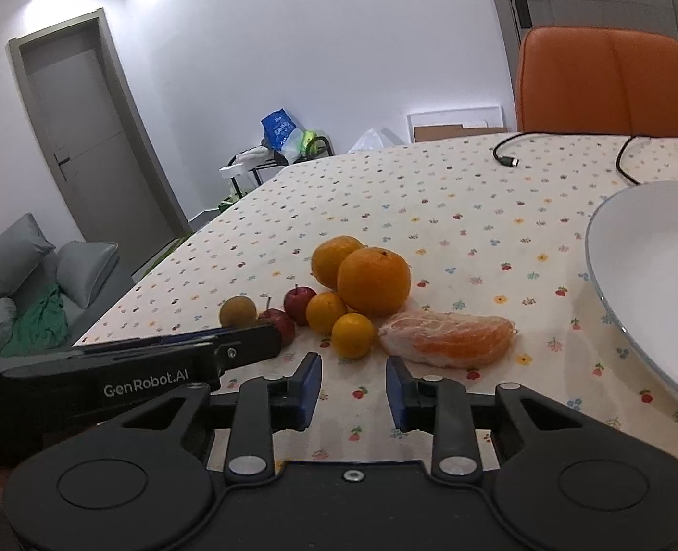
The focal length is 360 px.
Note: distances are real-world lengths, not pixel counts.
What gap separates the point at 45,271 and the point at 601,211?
7.719ft

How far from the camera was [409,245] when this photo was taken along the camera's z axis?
27.3 centimetres

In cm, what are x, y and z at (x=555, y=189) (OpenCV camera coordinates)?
(19.5, -7.8, 27.6)

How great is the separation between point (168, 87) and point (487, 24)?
217.1 centimetres

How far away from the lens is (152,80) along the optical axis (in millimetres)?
2189

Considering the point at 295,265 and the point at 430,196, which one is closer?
the point at 295,265

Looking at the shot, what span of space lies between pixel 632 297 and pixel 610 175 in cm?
19.6

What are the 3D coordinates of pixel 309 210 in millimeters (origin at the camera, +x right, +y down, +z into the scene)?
(-33, -71, 389)

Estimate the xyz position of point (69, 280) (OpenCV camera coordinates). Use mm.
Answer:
(-1326, 23, 1401)

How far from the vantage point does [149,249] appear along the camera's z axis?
2.593 m

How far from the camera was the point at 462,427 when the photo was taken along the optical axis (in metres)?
0.069

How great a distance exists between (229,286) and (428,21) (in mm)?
1590

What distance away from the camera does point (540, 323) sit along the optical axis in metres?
0.169

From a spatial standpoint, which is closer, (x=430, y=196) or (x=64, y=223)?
(x=430, y=196)

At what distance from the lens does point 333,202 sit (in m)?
0.387

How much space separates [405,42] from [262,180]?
1280mm

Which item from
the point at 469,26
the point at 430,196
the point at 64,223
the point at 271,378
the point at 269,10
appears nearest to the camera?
the point at 271,378

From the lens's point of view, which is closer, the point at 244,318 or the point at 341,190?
the point at 244,318

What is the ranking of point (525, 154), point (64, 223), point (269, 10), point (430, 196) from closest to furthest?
point (430, 196)
point (525, 154)
point (269, 10)
point (64, 223)

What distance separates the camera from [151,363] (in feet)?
0.376

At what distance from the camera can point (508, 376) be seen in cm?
15.1

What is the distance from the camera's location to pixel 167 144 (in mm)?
2486

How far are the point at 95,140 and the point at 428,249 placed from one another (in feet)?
9.163
